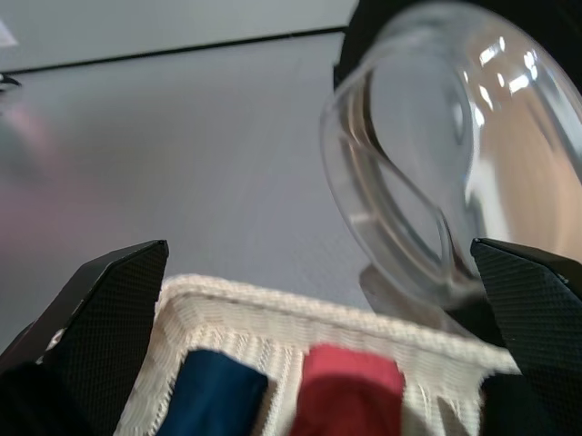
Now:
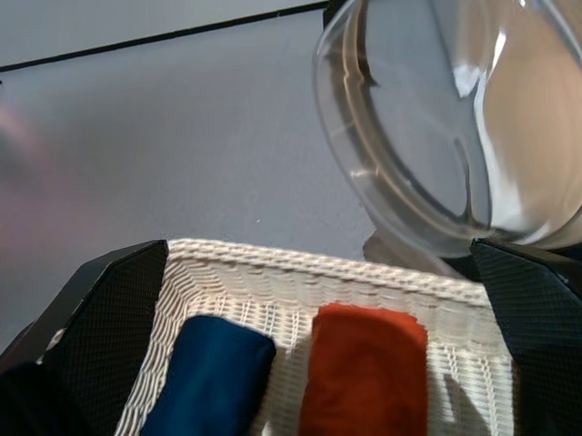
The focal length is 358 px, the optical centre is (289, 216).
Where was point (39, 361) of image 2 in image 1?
on the gripper
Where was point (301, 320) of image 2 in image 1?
[293, 356]
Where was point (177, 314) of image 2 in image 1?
[180, 342]
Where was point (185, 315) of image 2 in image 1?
[188, 344]
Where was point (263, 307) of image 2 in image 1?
[260, 341]
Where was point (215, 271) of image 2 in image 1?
[219, 307]
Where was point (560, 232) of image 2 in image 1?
hidden
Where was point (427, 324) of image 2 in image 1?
[408, 371]
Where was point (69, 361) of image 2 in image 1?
on the gripper
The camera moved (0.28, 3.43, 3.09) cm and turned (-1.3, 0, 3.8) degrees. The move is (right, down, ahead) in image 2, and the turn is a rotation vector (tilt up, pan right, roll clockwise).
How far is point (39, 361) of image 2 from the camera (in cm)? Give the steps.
Same point in image 1: it moves with the camera, so can't triangulate
Estimated depth ≈ 6.0 cm
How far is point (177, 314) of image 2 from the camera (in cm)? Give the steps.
Same point in image 1: (180, 342)
Lens distortion: small
Corrected for the turn = (180, 342) rotated by (1.3, 0, -3.8) degrees = (189, 340)
Parallax in y = 340 - 314 = 26 px
Pixels from centre = 340 - 216 = 124 px
Depth = (focal length · move down - pixels from centre · move ahead) / parallax = (358 · 3.43 - 124 · 3.09) / 26 = (1227.94 - 383.16) / 26 = 844.78 / 26 = 32.5 cm
